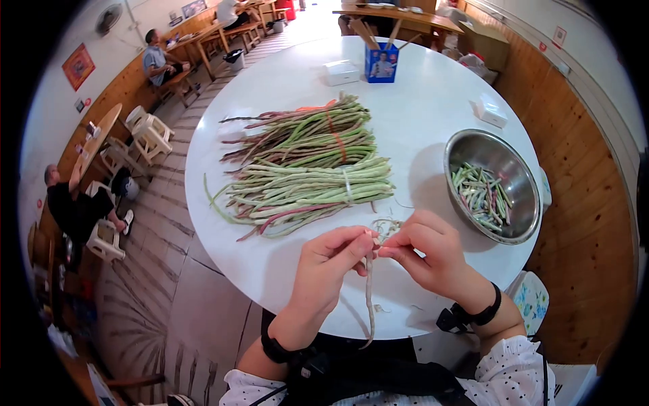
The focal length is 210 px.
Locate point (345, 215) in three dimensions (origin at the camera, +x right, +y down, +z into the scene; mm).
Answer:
(17, 28, 405)

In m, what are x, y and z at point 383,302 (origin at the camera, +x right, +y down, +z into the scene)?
(0.082, 0.176, 0.324)

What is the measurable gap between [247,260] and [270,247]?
0.054 m

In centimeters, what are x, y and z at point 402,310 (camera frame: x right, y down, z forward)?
(11.6, 19.2, 31.5)

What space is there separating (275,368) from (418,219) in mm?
287

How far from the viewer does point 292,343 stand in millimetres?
215

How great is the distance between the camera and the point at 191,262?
3.627 feet

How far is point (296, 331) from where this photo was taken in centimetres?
21.3

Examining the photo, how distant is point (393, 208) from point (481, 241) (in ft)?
0.714

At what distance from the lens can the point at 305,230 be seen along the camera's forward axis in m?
0.392

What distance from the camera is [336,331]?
0.314 meters

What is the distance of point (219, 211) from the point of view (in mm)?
420

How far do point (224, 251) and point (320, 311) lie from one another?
0.875ft

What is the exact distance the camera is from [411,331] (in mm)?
299

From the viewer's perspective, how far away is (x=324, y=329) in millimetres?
319

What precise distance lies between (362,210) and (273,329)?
0.886ft

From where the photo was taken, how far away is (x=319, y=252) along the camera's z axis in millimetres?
241
